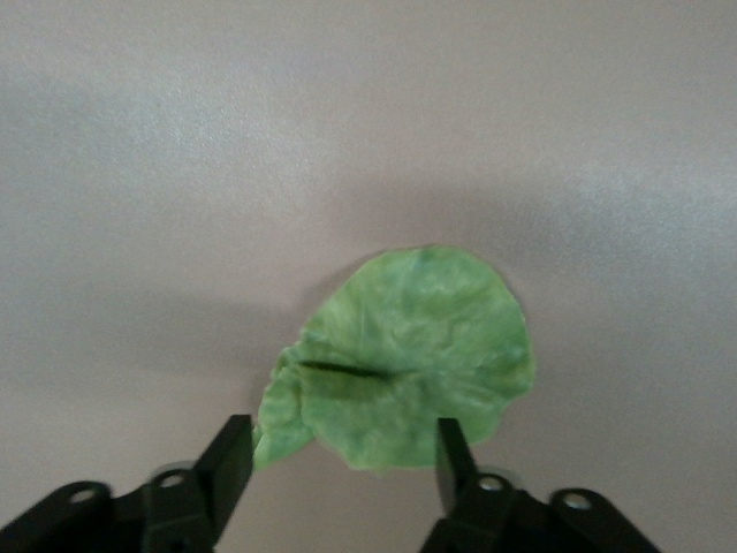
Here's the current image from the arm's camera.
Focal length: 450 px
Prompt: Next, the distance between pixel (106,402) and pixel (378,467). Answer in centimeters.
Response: 14.3cm

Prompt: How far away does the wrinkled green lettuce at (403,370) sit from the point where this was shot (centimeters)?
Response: 21.2cm

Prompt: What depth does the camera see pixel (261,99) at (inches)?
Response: 7.6in

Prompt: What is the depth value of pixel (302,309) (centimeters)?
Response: 21.5cm

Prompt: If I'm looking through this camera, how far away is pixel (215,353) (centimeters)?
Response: 22.1cm

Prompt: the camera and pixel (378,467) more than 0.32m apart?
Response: no

